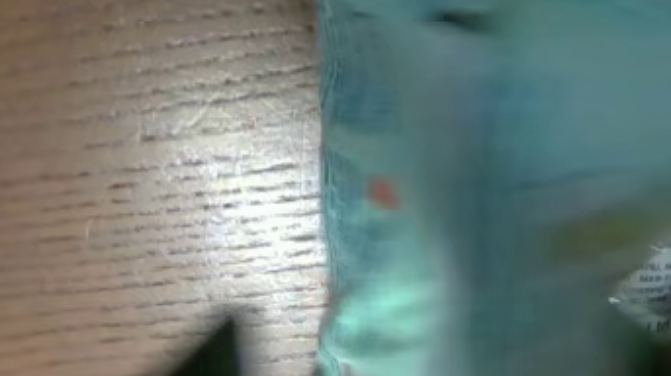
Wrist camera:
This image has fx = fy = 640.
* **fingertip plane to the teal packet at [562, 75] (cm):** 2.9
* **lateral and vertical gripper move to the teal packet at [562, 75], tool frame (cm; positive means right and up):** 2.6, 3.4
